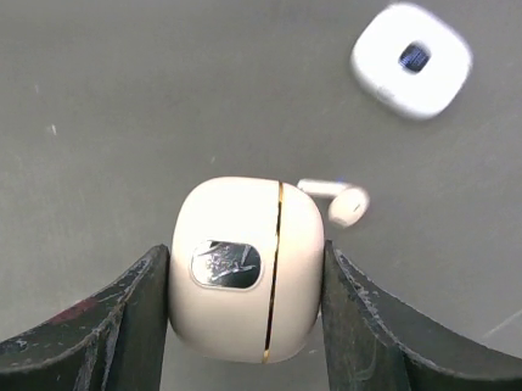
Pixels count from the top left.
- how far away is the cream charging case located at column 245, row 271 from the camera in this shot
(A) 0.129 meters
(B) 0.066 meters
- A
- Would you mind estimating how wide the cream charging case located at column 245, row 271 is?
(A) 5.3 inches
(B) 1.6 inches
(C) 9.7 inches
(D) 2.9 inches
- B
